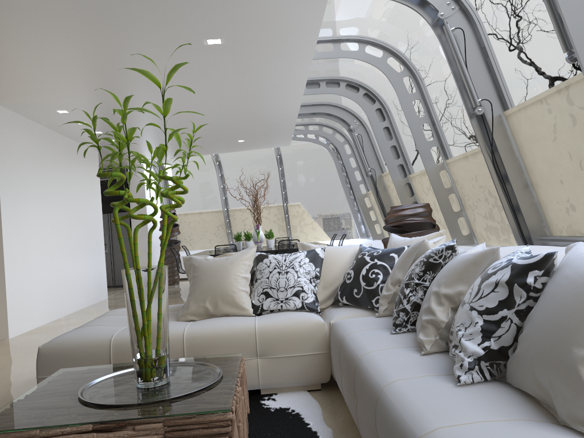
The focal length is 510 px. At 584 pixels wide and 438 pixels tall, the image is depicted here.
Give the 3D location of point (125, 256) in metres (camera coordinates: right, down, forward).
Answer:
(-0.74, 0.17, 2.23)

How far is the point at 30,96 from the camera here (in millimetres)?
6064

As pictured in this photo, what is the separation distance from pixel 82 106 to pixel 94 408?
561cm

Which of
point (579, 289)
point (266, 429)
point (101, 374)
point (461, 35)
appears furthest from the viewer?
point (461, 35)

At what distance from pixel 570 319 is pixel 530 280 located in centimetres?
29

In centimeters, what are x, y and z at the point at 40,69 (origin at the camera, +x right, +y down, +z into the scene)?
(-258, -154, 519)

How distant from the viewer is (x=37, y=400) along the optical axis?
2.14 m

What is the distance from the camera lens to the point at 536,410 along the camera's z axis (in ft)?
4.94

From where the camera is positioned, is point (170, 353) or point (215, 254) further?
point (215, 254)

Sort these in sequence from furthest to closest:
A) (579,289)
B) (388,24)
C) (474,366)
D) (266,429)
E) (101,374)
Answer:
(388,24)
(266,429)
(101,374)
(474,366)
(579,289)

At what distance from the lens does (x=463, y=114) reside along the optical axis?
17.0 feet

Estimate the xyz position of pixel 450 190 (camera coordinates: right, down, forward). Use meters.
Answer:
(1.86, -0.34, 5.94)

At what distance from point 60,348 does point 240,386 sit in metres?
1.50

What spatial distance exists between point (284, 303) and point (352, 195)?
8945 mm

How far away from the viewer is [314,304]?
139 inches

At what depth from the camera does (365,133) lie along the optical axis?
894cm

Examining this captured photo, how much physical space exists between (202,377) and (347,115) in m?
7.25

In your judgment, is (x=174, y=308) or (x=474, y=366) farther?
(x=174, y=308)

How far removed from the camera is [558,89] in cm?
349

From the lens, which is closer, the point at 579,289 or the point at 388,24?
the point at 579,289

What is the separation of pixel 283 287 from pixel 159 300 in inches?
57.4

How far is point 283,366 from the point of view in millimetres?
3212

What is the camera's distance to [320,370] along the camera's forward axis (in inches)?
127
